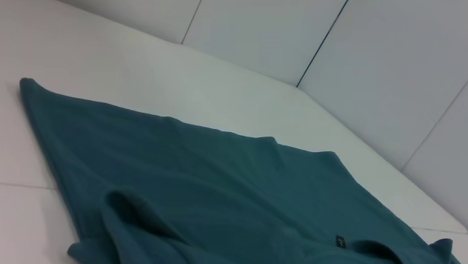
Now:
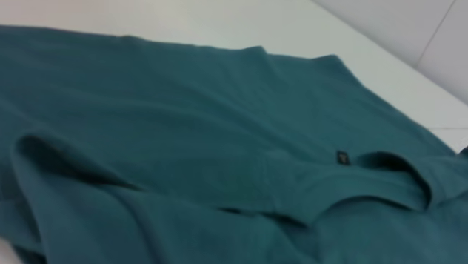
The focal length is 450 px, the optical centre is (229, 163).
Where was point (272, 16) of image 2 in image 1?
[280, 111]
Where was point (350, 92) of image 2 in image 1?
[345, 186]
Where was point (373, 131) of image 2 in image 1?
[364, 222]
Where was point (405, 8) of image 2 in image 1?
[394, 119]
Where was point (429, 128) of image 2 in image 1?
[410, 226]
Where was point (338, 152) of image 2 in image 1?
[337, 236]
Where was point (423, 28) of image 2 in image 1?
[409, 138]
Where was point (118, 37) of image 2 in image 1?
[160, 117]
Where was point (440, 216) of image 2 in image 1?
out of view
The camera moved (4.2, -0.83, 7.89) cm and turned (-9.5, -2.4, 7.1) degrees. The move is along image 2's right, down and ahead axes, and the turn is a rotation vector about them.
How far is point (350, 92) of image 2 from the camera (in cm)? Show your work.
Same point in image 1: (345, 186)
Lens distortion: small
Without the rotation = (345, 186) rotated by (9.5, 2.4, -7.1) degrees = (364, 95)
Disparity in x = 364 - 350 = 14 px
Pixels from centre = 364 - 229 = 135 px
Depth = (focal length * move right - pixels from centre * move ahead) / disparity = (450 * 4.2 - 135 * 7.89) / 14 = (1890 - 1065.15) / 14 = 824.85 / 14 = 58.9 cm
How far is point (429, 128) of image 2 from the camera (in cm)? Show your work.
Same point in image 1: (410, 226)
Lens distortion: small
Without the rotation = (410, 226) rotated by (9.5, 2.4, -7.1) degrees = (433, 127)
Disparity in x = 433 - 429 = 4 px, too small to triangulate
Estimated depth ~ 61.5 cm
